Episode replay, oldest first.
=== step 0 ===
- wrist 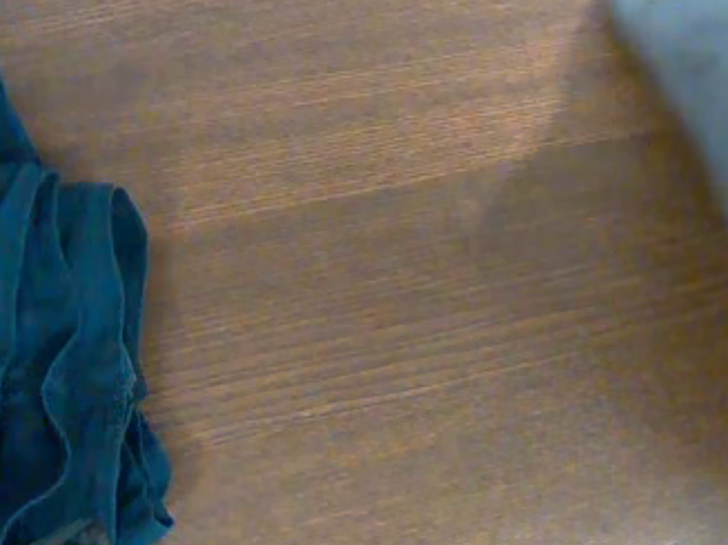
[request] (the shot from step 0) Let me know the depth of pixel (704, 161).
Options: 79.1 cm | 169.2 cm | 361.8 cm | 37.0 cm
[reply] 37.0 cm
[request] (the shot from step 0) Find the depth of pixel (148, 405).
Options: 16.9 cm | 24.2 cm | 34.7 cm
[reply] 34.7 cm
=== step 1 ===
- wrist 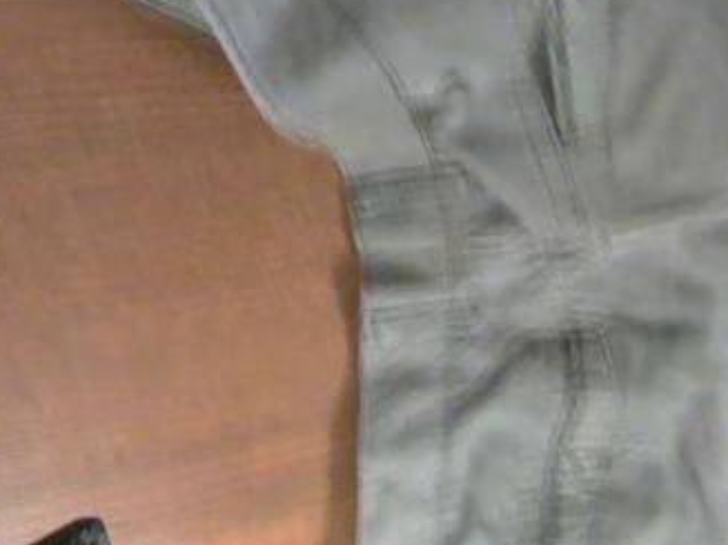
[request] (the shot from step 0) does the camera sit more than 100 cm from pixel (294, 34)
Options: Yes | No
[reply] No
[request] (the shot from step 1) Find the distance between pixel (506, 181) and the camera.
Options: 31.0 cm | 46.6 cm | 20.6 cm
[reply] 31.0 cm
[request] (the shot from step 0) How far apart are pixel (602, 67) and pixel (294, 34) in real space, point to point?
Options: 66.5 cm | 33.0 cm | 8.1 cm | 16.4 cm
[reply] 16.4 cm
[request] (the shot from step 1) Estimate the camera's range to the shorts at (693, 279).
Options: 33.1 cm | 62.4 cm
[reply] 33.1 cm
